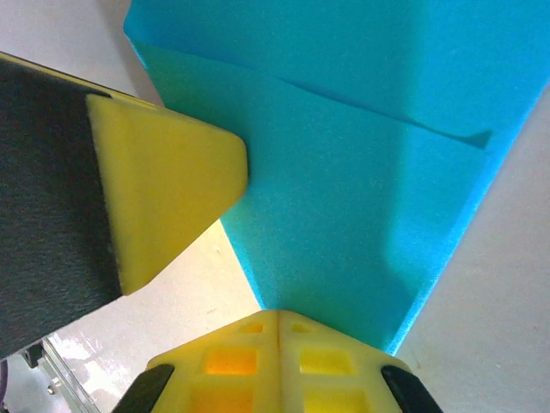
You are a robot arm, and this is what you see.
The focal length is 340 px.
Q: How far is the spot at pixel (362, 132) from me, looking through this camera, in cm?
A: 6.5
Q: How far does the camera sit from the spot at pixel (107, 61), in cm?
A: 11.1
Q: depth from camera for the spot at pixel (200, 14)
Measure in cm.
A: 8.1
Q: Which sits in front relative to the camera, the spot at pixel (255, 233) or the spot at pixel (209, 303)?
A: spot at pixel (255, 233)
